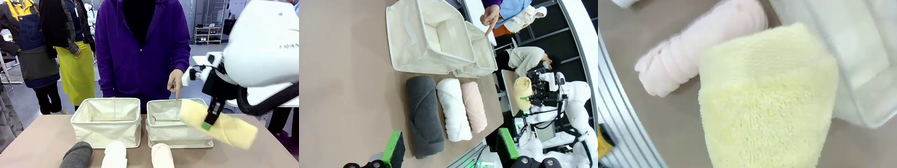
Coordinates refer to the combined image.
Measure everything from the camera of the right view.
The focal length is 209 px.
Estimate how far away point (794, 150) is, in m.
0.10
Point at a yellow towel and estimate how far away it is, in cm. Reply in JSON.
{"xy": [767, 127], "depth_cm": 9.1}
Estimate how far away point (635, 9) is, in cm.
30.4
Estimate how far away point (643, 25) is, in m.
0.31
